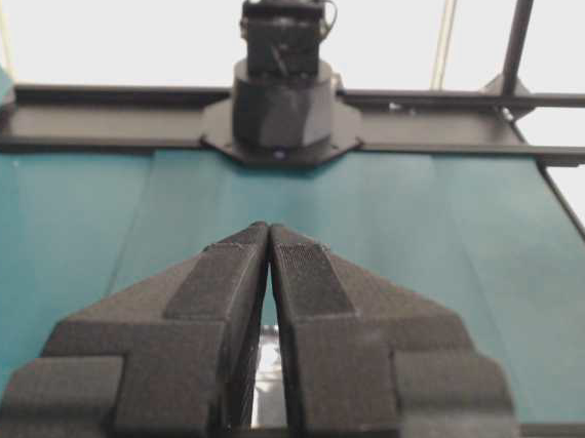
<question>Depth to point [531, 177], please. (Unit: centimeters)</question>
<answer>70.0</answer>
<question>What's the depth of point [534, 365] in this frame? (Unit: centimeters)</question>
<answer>46.2</answer>
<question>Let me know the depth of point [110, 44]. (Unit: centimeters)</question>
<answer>90.9</answer>
